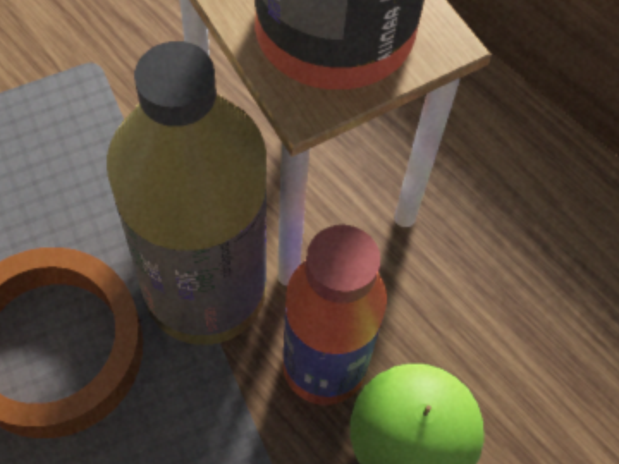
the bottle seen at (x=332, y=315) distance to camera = 40.0cm
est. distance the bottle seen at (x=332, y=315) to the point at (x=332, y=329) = 0.9cm
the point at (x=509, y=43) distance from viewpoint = 69.8cm
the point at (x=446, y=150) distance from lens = 57.0cm
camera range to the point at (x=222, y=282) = 43.9cm
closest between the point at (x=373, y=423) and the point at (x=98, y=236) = the point at (x=373, y=423)
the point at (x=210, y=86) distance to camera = 34.2cm
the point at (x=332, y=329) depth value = 40.6cm
